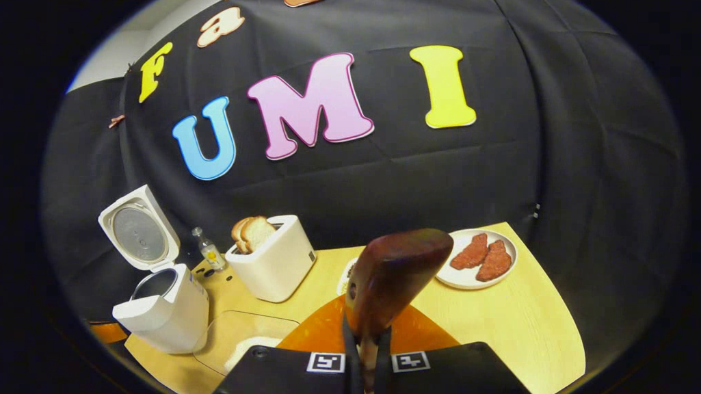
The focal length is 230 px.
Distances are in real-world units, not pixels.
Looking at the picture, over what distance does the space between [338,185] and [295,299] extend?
389mm

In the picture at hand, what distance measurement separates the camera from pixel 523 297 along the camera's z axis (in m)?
0.254

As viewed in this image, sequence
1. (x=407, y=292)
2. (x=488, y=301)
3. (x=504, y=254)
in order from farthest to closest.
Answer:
1. (x=504, y=254)
2. (x=488, y=301)
3. (x=407, y=292)

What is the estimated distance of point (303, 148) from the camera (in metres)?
0.641

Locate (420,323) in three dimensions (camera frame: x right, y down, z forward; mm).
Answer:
(34, 74, 90)

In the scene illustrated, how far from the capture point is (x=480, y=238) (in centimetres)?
44.0

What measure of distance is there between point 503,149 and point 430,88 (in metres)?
0.313

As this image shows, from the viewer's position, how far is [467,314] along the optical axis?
0.284 m

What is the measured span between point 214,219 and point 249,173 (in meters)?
0.316

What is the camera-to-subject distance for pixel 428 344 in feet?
0.231

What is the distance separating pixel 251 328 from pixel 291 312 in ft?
0.353

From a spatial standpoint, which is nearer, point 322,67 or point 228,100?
point 322,67

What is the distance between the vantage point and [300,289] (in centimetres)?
50.0

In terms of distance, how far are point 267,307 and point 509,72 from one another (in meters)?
1.046

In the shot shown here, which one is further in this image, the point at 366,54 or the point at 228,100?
the point at 228,100

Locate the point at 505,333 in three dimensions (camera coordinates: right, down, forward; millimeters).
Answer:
(236, 243, 209)

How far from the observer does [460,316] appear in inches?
11.35

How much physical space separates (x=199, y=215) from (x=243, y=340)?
694 mm

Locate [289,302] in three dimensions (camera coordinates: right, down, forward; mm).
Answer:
(-150, 286, 457)

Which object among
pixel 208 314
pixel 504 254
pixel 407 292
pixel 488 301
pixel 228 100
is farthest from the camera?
pixel 228 100

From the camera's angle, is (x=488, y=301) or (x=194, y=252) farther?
(x=194, y=252)

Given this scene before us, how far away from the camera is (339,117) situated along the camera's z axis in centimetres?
59.4

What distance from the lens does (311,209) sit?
71.0cm
